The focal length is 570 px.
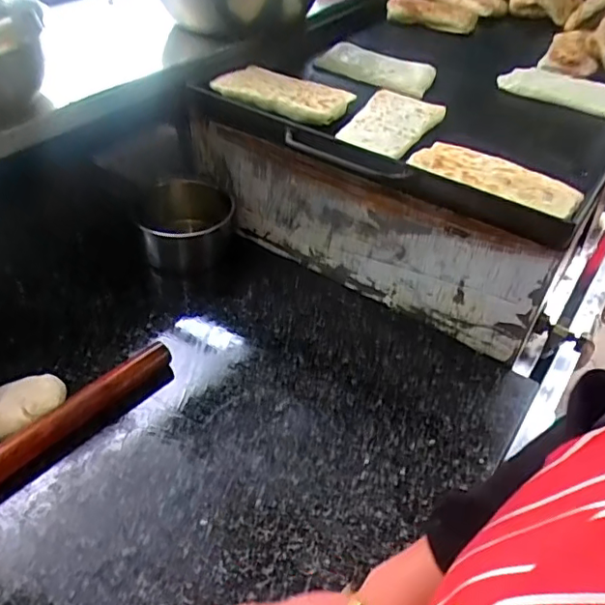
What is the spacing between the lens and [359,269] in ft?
2.42

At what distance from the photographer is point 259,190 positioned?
755mm

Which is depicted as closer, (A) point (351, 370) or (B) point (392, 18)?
(A) point (351, 370)

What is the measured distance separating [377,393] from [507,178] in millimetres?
271

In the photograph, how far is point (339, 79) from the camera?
0.82m

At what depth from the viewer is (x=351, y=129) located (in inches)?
26.32

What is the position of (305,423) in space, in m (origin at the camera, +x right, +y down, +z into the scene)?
(0.004, 0.129, 0.605)

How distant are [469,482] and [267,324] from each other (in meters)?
0.30

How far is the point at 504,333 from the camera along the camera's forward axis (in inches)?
26.34

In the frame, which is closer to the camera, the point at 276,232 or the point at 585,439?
the point at 585,439

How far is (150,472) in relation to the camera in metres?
0.55

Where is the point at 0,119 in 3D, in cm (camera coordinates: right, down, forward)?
(-30.6, -18.6, 57.6)

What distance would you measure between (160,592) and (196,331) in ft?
0.95

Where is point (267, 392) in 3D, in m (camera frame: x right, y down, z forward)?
(-0.039, 0.100, 0.630)

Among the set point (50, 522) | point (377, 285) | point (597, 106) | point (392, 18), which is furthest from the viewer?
point (392, 18)

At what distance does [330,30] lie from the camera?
0.96m

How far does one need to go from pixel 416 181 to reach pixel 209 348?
29.7cm

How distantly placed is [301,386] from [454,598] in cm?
42.2

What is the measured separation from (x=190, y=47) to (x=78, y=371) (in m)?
0.49

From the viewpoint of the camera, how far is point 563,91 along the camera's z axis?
83.1 cm

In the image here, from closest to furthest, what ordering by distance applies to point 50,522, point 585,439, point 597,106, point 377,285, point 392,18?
point 585,439 → point 50,522 → point 377,285 → point 597,106 → point 392,18

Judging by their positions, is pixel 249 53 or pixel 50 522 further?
pixel 249 53

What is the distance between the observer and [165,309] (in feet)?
2.34
